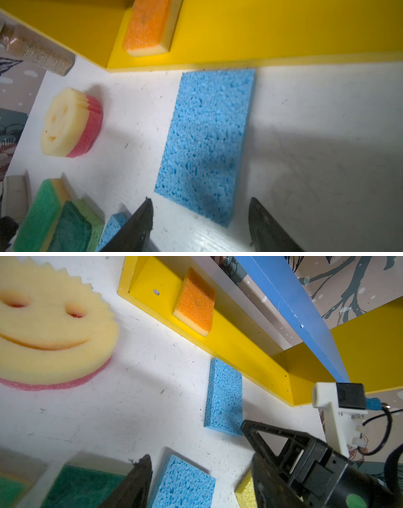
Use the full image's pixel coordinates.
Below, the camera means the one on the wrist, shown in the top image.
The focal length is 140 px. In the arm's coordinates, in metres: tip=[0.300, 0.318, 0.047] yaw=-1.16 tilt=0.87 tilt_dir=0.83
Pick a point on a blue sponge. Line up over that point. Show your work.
Blue sponge: pixel (207, 142)
Where the gripper would land: (211, 198)
Gap right in the image: about -0.003 m
Gap up in the image: about 0.044 m
Image right, in the arm's axes = (cos(yaw), sin(yaw)) = (cos(-1.16), sin(-1.16)) = (0.399, -0.917)
Image up, in the arm's axes = (-sin(yaw), cos(yaw)) = (0.917, 0.399)
Move = gap right * image right + gap up * image up = -0.003 * (0.399, -0.917) + 0.044 * (0.917, 0.399) = (0.039, 0.020) m
New position = tip + move = (0.300, 0.318) + (0.039, 0.020) = (0.339, 0.338) m
Length of the move = sqrt(0.039^2 + 0.020^2) = 0.044 m
Lined up to begin with (within 0.02 m)? 0.044 >= 0.02, so no
